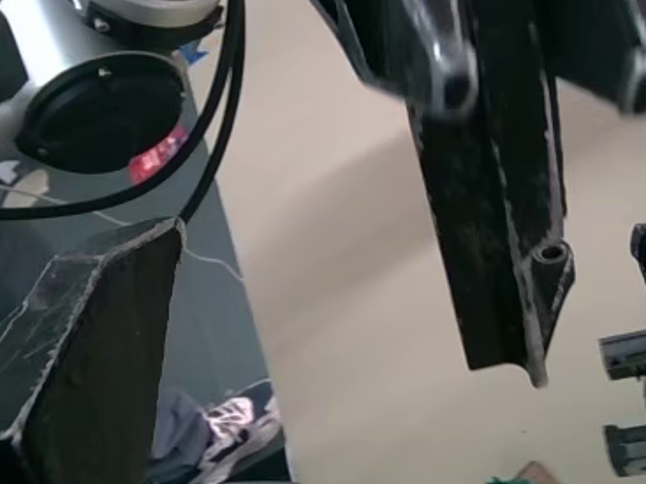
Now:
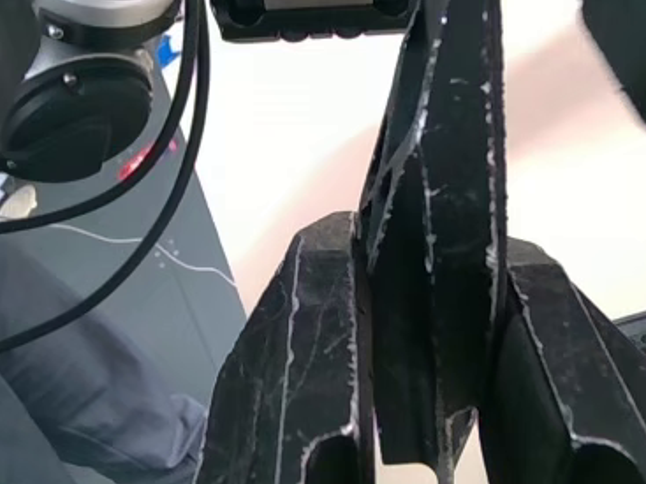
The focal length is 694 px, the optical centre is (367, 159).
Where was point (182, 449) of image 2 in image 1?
[170, 441]
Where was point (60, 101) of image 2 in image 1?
[93, 94]
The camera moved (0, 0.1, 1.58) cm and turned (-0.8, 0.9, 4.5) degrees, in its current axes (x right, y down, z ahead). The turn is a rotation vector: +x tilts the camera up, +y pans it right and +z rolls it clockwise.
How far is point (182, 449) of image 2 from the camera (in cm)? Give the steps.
Match in image 1: (170, 441)
Lens distortion: small
With the camera's turn undone = (170, 441) rotated by (0.8, -0.9, -4.5) degrees = (182, 446)
Shift in y = 446 − 449 = -3 px, too small to triangulate
Estimated depth ≈ 91.9 cm
